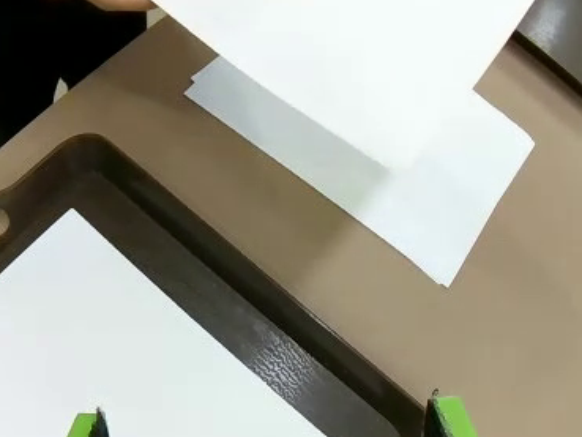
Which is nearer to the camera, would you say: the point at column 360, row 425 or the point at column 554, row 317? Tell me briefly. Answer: The point at column 360, row 425, I think.
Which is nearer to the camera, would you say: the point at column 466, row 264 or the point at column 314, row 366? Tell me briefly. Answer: The point at column 314, row 366, I think.
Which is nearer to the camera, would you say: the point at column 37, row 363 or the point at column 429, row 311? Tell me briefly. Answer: The point at column 37, row 363, I think.
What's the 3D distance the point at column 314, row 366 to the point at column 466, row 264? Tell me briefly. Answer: Somewhere around 173 mm.
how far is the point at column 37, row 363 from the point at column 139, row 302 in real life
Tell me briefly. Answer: Estimated: 94 mm.
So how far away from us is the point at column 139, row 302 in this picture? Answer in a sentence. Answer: It's roughly 428 mm from the lens.
